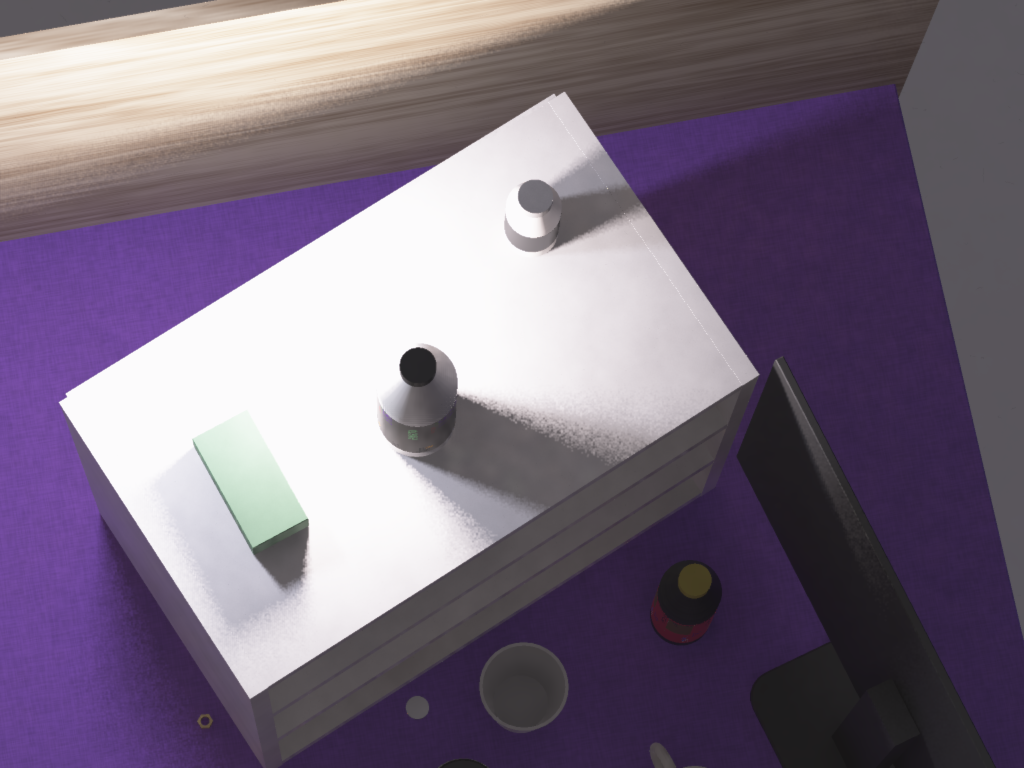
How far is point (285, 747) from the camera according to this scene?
3501 millimetres

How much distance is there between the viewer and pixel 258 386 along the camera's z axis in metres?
3.146

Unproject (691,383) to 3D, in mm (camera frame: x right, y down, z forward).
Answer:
(153, 0, 3159)

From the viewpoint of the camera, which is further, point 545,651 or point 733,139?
point 733,139

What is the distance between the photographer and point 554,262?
10.438 ft

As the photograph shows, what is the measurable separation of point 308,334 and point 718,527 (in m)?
0.594

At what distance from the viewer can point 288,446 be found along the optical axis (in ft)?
10.284

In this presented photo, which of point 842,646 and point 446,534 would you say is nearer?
point 446,534

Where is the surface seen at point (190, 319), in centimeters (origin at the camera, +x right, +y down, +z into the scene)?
(-27.4, -5.5, 315.9)

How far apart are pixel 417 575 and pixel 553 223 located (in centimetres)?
31.7

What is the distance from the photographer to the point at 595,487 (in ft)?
10.761

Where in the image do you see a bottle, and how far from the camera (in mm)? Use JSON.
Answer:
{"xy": [416, 399], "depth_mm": 2993}

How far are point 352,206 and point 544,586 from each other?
428mm

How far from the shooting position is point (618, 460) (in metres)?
3.141

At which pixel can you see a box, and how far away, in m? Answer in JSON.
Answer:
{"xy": [250, 482], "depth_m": 3.097}

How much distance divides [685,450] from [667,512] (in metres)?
0.285

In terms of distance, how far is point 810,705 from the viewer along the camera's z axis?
11.594 feet

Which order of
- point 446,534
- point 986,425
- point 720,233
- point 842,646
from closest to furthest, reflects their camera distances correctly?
point 446,534 → point 842,646 → point 720,233 → point 986,425

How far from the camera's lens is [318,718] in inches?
138.13
